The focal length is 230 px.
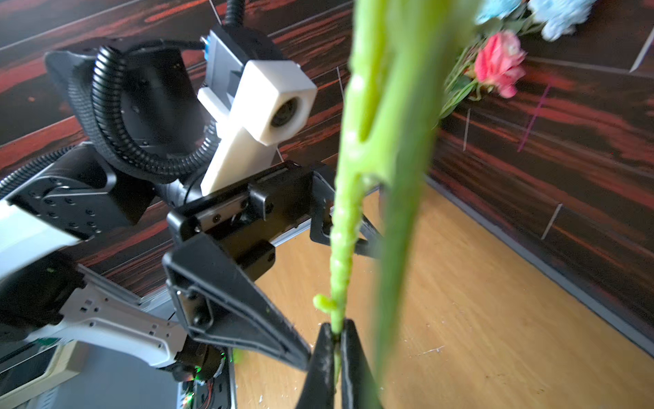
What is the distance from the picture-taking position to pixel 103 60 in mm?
116

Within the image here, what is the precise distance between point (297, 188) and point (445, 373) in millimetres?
476

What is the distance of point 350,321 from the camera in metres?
0.091

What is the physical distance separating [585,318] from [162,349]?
2.579 feet

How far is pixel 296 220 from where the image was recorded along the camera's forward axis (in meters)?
0.179

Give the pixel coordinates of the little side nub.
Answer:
(325, 304)

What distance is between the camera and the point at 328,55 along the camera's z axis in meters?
0.588

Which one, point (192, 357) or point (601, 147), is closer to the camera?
point (601, 147)

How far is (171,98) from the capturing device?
15.2 centimetres

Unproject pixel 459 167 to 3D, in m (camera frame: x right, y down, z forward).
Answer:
(0.366, -0.096, 0.631)

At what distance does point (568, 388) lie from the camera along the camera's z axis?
376 millimetres

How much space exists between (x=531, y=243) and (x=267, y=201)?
636 millimetres

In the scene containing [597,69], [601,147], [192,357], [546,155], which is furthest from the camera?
[192,357]

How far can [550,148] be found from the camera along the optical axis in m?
0.400

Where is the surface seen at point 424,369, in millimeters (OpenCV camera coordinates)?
(189, 296, 444)

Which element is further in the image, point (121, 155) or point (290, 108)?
point (121, 155)

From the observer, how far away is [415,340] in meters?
0.480

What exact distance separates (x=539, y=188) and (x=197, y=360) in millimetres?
757
